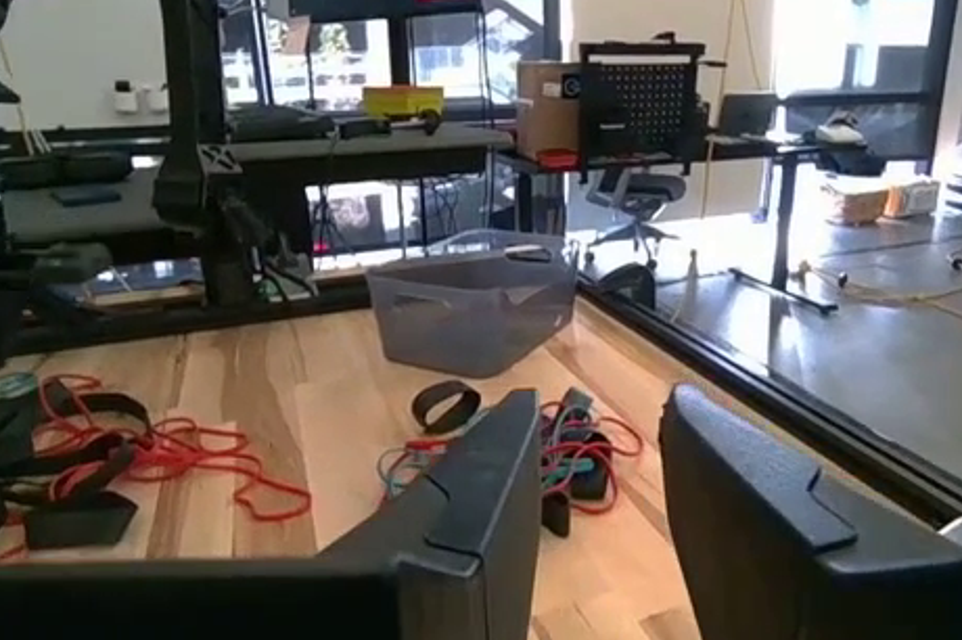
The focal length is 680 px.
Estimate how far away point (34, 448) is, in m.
0.46
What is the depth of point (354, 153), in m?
1.03
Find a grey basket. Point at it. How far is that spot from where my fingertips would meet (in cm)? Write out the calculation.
Where the fingertips would meet: at (610, 418), depth: about 10.9 cm
Grey basket: at (473, 302), depth: about 54.7 cm
Forward = object depth - fingertip depth = 54.7 - 10.9 = 43.8 cm
Right of the fingertips: about -6.8 cm
Down from the fingertips: about -1.9 cm
Distance = sqrt(forward^2 + right^2 + down^2) = sqrt(43.8^2 + (-6.8)^2 + (-1.9)^2) = 44.4 cm
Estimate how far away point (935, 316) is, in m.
3.15
